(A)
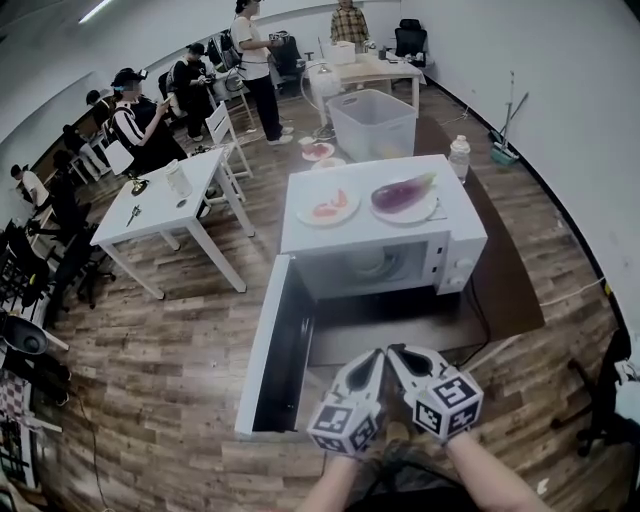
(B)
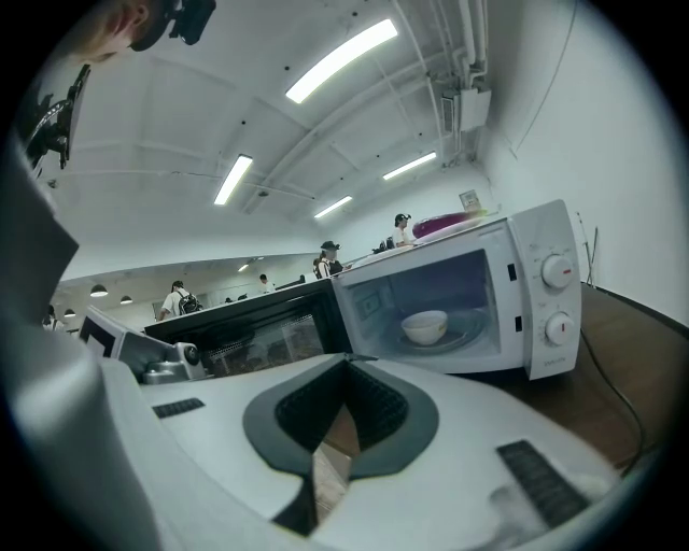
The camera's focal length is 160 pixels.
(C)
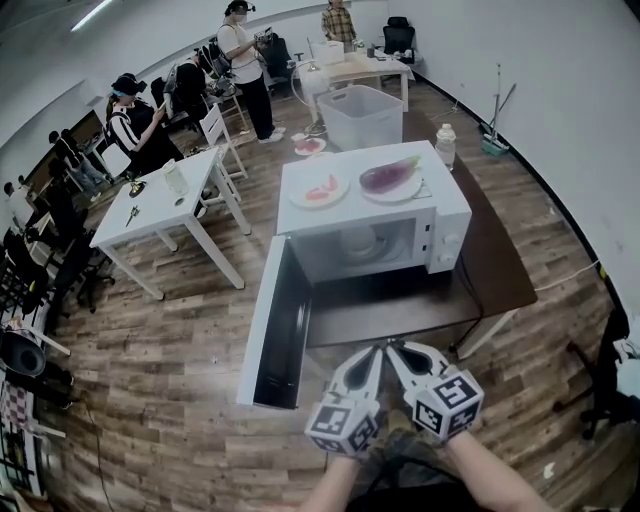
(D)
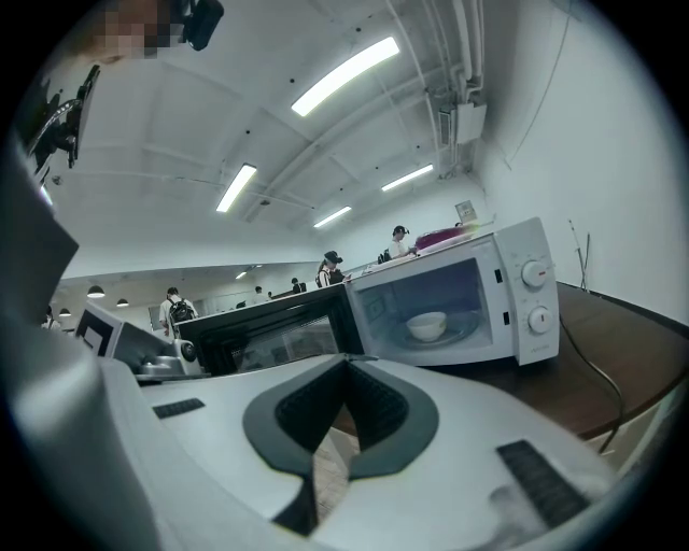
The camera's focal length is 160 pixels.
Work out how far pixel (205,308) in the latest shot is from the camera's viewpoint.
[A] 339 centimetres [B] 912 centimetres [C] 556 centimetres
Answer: A
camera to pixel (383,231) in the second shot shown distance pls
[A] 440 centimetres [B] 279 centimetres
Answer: A
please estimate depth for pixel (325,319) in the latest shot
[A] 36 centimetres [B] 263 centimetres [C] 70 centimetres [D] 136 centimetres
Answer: A
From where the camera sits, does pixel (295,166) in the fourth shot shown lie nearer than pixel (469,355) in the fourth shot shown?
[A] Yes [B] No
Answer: B
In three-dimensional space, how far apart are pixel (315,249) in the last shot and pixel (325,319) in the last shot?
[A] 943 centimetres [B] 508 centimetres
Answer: B
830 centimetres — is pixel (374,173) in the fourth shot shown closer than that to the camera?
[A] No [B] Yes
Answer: B
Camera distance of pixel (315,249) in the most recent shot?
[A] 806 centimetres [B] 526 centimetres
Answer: B
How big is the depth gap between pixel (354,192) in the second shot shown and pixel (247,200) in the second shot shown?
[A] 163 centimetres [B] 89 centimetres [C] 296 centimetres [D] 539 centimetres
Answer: B
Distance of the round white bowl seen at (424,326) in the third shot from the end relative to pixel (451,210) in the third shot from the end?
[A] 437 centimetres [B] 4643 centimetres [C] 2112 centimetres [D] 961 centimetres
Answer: A
